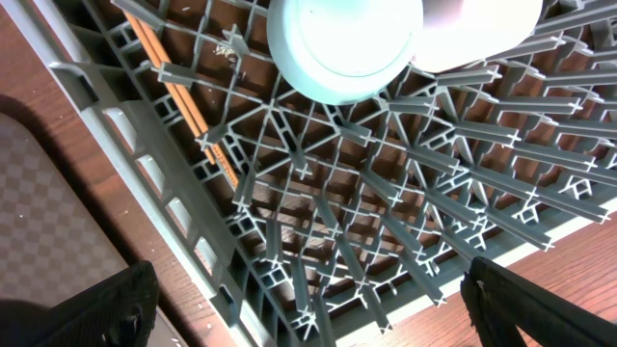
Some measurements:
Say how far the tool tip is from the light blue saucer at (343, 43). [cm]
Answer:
17
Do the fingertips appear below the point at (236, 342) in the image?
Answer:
no
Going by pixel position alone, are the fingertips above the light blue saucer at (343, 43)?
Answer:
no
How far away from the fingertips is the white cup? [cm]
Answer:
21
